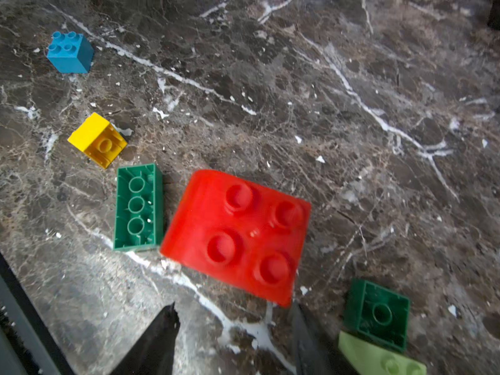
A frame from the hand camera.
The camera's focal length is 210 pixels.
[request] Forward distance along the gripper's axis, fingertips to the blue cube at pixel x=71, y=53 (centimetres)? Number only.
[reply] 19.1
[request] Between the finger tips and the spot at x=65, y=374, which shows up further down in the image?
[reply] The spot at x=65, y=374.
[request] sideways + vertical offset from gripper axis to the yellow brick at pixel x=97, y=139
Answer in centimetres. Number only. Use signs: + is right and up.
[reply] -11.5, 4.6
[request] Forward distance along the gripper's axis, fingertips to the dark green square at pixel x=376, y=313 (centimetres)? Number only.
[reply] 3.5
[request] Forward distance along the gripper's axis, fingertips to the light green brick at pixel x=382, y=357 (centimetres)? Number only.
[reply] 1.7
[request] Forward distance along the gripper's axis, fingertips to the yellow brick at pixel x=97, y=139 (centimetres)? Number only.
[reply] 11.4
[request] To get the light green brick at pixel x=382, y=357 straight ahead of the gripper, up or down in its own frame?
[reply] down
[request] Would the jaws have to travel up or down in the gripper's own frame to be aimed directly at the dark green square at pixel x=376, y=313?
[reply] down
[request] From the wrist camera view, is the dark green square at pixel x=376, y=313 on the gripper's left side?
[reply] No.
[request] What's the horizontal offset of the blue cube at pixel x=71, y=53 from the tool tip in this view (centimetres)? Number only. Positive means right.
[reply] -16.9
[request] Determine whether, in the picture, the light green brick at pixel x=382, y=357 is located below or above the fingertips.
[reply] Below.
